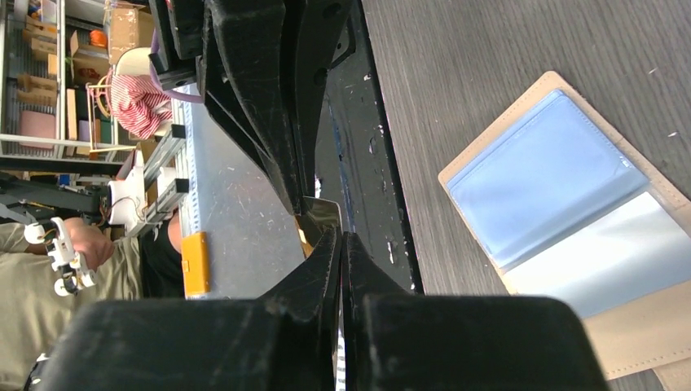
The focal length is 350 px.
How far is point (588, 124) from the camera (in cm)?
19.3
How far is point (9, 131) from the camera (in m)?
2.892
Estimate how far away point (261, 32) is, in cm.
11.8
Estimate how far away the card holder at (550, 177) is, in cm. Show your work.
True size: about 9.5 cm
Opposite edges: (479, 241), (604, 134)
Size in pixels = sqrt((604 - 479)^2 + (241 - 134)^2) = 165 px
Depth = focal length * true size / size in pixels = 350 * 9.5 / 165 = 20.2 cm
